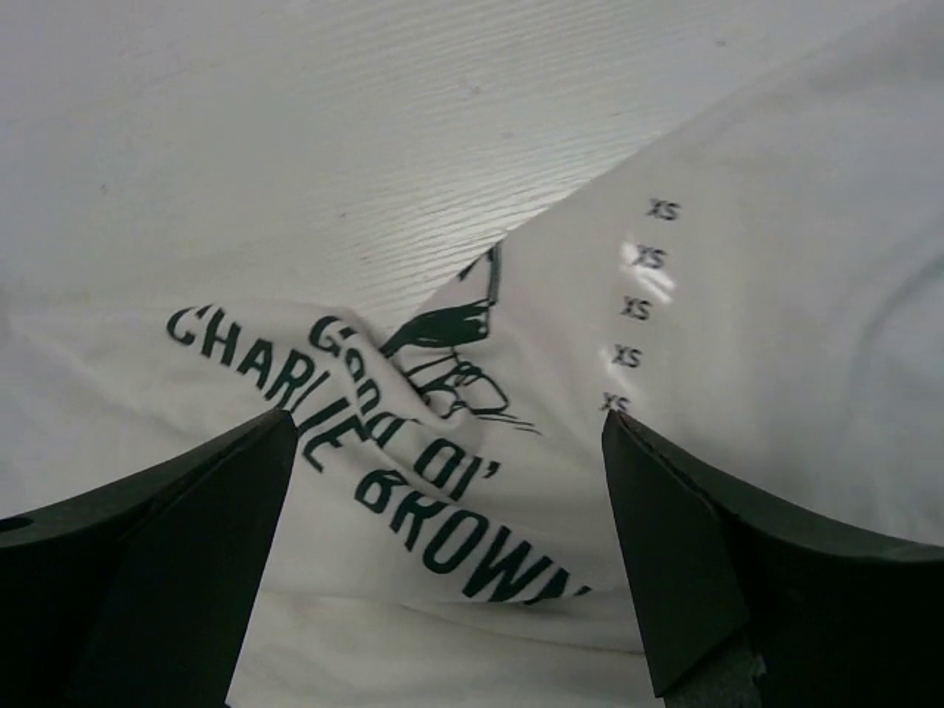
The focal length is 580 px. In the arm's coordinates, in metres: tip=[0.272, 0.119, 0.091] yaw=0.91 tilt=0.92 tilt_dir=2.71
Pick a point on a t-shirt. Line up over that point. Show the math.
T-shirt: pixel (735, 291)
Spot straight below the gripper: (512, 407)
Error right in the image ≈ 0.080 m
Error up in the image ≈ 0.043 m
Image right, in the arm's axes = (cos(yaw), sin(yaw)) = (cos(0.91), sin(0.91)) = (0.614, 0.790)
Image up, in the arm's axes = (-sin(yaw), cos(yaw)) = (-0.790, 0.614)
Move = error right × image right + error up × image up = 0.080 × (0.614, 0.790) + 0.043 × (-0.790, 0.614) = (0.015, 0.090) m
Goal = tip + move = (0.272, 0.119) + (0.015, 0.090) = (0.287, 0.209) m
Distance to move = √(0.015² + 0.090²) = 0.091 m
Lined up before the move (within 0.02 m)? 0.091 ≥ 0.02, so no
